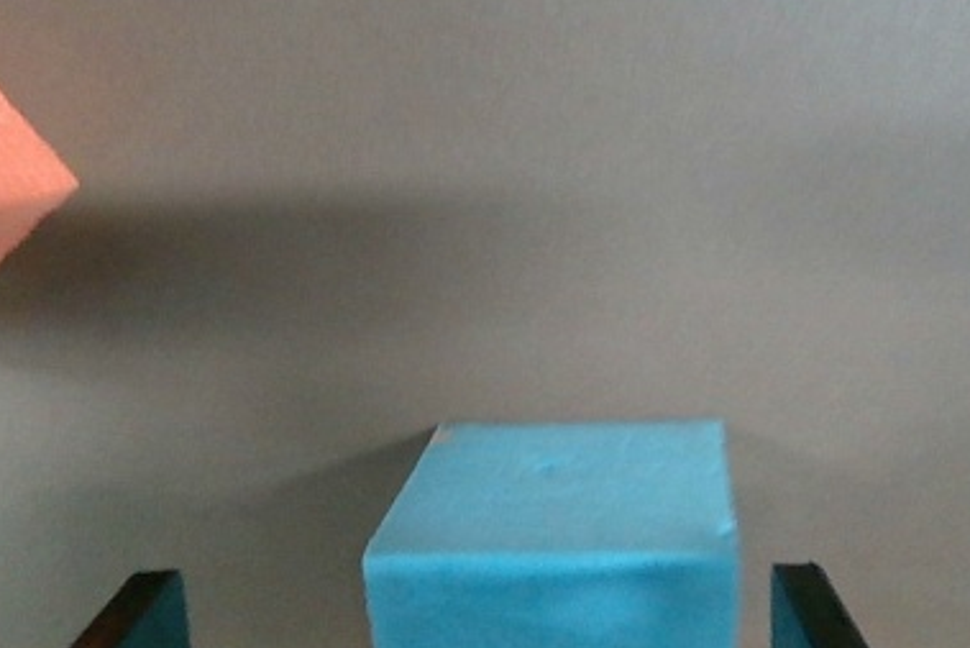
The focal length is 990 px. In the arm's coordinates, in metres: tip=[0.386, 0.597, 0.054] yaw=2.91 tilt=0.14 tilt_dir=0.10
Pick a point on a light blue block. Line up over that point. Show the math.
Light blue block: pixel (551, 562)
Where the gripper would land: (483, 582)
Gap right in the picture ≈ 0.012 m
Gap up in the picture ≈ 0.006 m
Picture right, in the arm's axes = (cos(yaw), sin(yaw)) = (cos(2.91), sin(2.91)) = (-0.973, 0.230)
Picture up, in the arm's axes = (-sin(yaw), cos(yaw)) = (-0.230, -0.973)
Move = gap right × picture right + gap up × picture up = 0.012 × (-0.973, 0.230) + 0.006 × (-0.230, -0.973) = (-0.013, -0.003) m
Goal = tip + move = (0.386, 0.597) + (-0.013, -0.003) = (0.373, 0.594) m
Distance to move = √((-0.013)² + (-0.003)²) = 0.013 m
Lined up already (within 0.02 m)? 0.013 < 0.02, so yes
